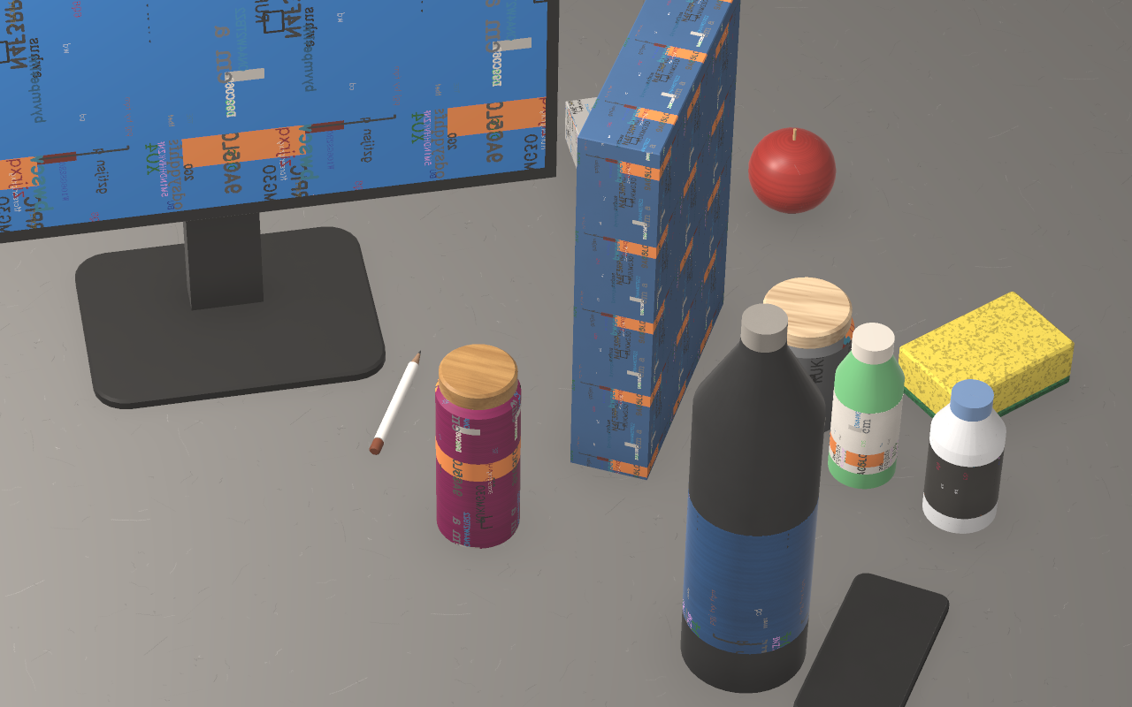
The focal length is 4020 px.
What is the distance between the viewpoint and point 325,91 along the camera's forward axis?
2.909m

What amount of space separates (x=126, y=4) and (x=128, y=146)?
0.129m

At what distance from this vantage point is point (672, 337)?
290.1cm

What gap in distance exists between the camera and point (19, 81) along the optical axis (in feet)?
9.342

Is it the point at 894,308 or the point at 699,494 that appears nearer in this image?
the point at 699,494

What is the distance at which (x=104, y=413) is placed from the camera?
297.2 centimetres

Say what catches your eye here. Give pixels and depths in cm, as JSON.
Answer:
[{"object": "monitor", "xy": [244, 148], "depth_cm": 293.0}]

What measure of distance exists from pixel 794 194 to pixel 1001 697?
1.660 feet

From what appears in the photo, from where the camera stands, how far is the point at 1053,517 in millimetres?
2907

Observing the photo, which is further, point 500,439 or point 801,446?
point 500,439

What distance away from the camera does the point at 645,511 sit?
290.5 cm

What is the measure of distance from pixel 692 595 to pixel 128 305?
1.815 ft

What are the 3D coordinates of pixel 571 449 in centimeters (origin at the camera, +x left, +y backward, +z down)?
(-0.4, -293.0, 7.0)

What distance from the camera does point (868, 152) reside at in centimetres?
320.4

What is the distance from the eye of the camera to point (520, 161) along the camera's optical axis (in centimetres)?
299.2

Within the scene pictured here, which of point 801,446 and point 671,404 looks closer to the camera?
point 801,446

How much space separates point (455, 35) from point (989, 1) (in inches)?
24.74

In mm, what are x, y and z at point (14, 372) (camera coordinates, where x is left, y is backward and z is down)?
(412, -3002, 14)
